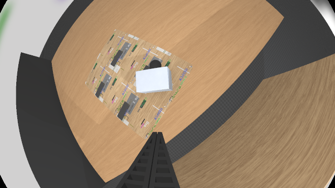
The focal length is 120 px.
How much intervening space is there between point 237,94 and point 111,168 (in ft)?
3.789

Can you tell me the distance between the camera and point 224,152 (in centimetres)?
58.4

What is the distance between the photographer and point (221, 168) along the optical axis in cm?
46.5

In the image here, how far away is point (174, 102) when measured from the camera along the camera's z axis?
1.305ft

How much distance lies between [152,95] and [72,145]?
57.4 cm

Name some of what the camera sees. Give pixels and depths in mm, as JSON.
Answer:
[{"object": "box", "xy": [153, 80], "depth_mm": 348}, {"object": "ball", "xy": [154, 64], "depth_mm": 376}]

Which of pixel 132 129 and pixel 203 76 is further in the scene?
pixel 132 129

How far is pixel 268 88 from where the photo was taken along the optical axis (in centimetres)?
68.7

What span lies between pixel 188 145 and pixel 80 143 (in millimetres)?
929

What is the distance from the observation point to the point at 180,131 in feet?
1.274

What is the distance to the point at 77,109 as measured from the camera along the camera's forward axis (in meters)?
0.510

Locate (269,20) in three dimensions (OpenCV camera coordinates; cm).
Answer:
(49.1, -35.1, 31.8)

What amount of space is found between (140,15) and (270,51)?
1.400 metres

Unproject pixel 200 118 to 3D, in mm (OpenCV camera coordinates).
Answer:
(309, 230, 1049)

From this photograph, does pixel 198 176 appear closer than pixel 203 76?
No

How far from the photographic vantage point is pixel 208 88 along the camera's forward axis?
0.375 metres

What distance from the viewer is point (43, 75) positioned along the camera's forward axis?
0.506m

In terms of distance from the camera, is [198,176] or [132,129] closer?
[132,129]
